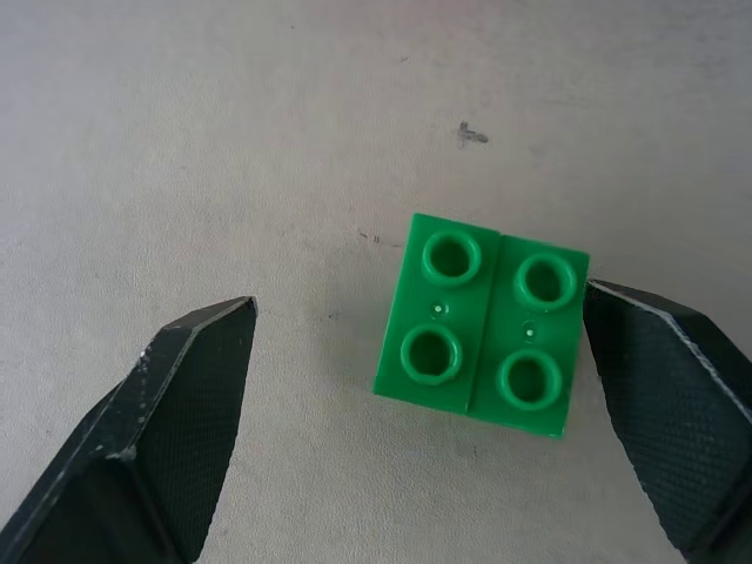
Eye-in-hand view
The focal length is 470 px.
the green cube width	3 cm
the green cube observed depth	9 cm
